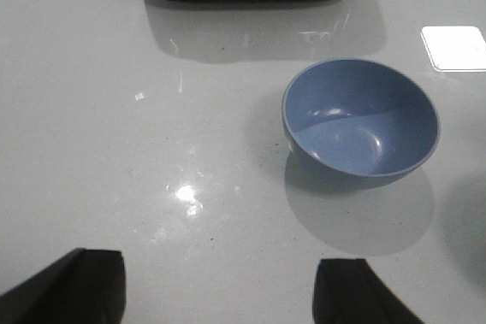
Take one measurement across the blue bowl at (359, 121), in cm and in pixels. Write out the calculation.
True span ≈ 13.2 cm
Opposite edges: (283, 103), (437, 137)
Apparent span = √((437 − 283)² + (137 − 103)²) = 158 px
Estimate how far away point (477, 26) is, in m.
0.516
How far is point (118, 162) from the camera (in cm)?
40.3
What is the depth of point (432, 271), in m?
0.348
